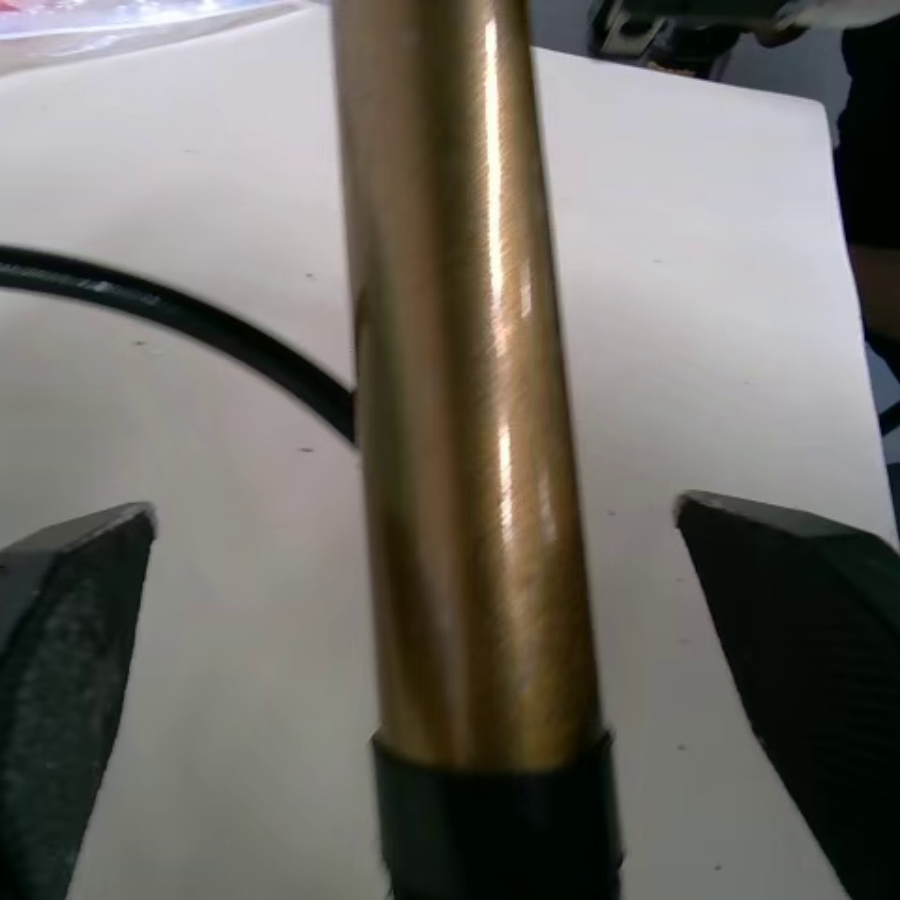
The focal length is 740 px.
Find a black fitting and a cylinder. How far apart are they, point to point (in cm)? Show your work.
Black fitting: at (465, 835), depth ≈ 6.9 cm
Cylinder: at (486, 666), depth ≈ 7.0 cm
Gap across the image ≈ 1.5 cm
Depth gap = 7.0 − 6.9 = 0.1 cm
Straight-line distance = √(gap across the image² + depth gap²) = √(1.5² + 0.1²) = 1.5 cm
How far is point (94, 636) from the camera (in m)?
0.08
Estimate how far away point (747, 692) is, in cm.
8.3
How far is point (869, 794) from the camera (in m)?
0.06
